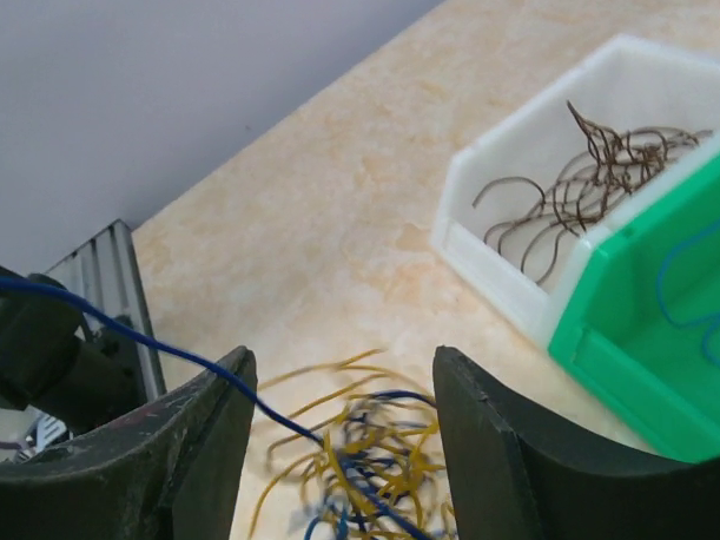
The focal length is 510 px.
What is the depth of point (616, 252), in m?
0.24
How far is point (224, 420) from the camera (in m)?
0.11
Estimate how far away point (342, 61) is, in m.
0.69
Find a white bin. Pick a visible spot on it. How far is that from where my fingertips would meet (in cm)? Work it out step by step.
Where the fingertips would meet: pixel (347, 357), depth ≈ 14.9 cm
White bin: pixel (642, 83), depth ≈ 32.3 cm
Forward = object depth - fingertip depth = 32.3 - 14.9 = 17.4 cm
Right of the fingertips ≈ 18.4 cm
Down from the fingertips ≈ -15.1 cm
Straight-line distance = √(forward² + right² + down²) = √(17.4² + 18.4² + (-15.1)²) = 29.5 cm
